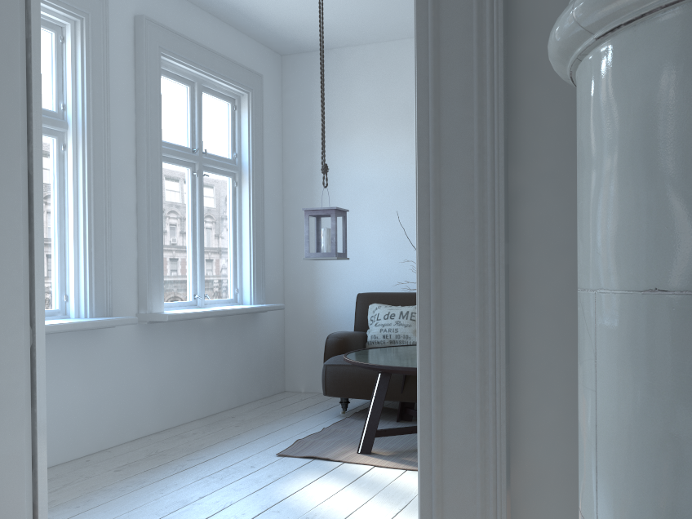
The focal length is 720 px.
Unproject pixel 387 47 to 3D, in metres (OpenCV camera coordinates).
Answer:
(0.33, -1.67, 5.76)

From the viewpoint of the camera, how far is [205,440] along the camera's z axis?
4270 mm

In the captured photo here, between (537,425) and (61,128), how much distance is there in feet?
10.8

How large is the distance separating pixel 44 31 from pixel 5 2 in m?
1.90

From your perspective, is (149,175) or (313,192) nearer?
(149,175)

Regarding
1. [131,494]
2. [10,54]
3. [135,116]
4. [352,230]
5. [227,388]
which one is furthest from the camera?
[352,230]

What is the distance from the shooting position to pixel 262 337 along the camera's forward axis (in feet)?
18.8

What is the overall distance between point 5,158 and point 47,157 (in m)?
1.87

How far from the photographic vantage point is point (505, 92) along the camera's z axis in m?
1.37

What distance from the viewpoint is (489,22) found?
54.0 inches

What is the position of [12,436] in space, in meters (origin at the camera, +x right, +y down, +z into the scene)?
(-0.97, 0.52, 2.11)

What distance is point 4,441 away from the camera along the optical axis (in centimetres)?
208

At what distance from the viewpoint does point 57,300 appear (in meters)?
3.89

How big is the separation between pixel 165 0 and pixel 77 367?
2.38 metres

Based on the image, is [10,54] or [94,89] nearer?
[10,54]

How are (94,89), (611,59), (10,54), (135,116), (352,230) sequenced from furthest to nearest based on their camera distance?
(352,230) → (135,116) → (94,89) → (10,54) → (611,59)

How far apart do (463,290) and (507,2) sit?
1.83 feet

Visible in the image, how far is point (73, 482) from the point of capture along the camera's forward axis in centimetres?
342

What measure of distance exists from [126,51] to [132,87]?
210 mm

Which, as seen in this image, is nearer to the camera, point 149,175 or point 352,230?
point 149,175

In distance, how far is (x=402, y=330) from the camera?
513 cm

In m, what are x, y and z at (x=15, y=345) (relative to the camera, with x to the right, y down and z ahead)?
(-0.96, 0.25, 2.13)

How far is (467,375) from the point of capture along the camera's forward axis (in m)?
1.38
